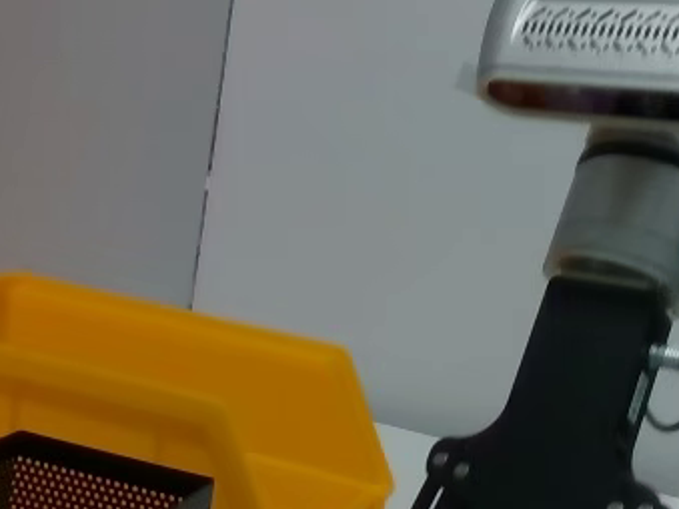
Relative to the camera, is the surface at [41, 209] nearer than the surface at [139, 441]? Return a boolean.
False

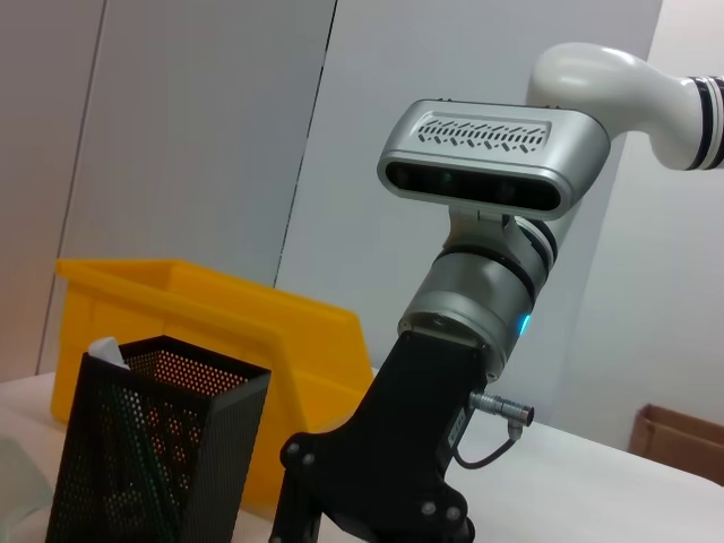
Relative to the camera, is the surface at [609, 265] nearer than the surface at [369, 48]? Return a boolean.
False

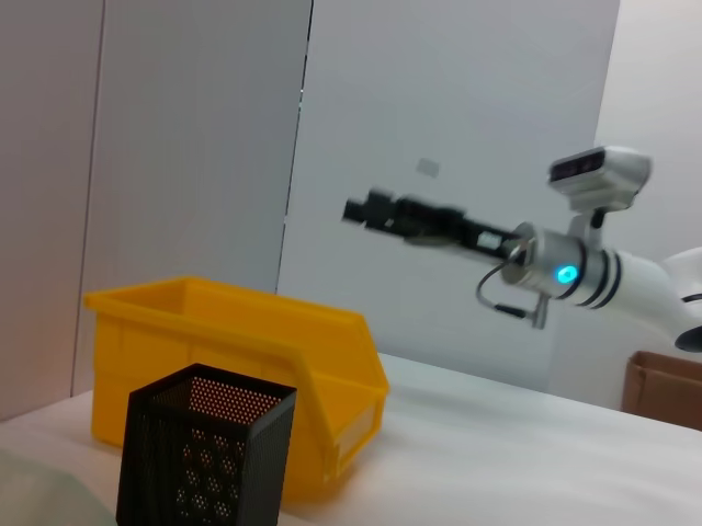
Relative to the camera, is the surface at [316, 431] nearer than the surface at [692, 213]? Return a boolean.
True

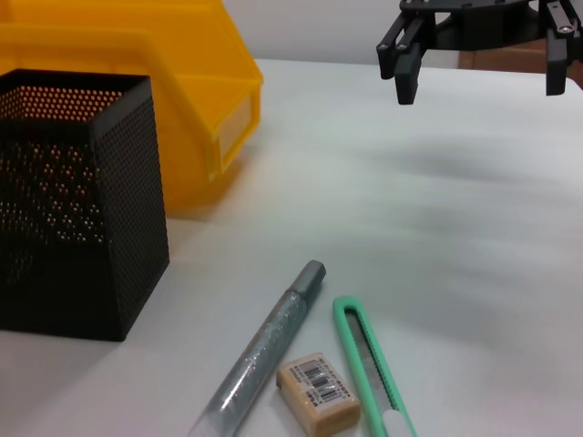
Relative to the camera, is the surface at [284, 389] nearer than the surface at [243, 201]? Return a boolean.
True

